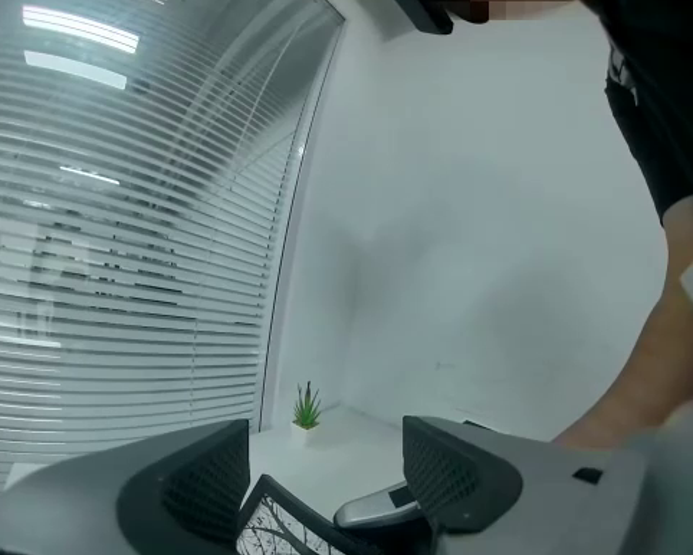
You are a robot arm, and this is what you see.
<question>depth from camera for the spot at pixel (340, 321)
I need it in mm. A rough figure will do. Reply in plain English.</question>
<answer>662 millimetres, roughly.</answer>
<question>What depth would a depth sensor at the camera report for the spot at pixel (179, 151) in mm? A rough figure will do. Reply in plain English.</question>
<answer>Close to 328 millimetres.</answer>
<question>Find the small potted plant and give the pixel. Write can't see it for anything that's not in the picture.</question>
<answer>(306, 407)</answer>
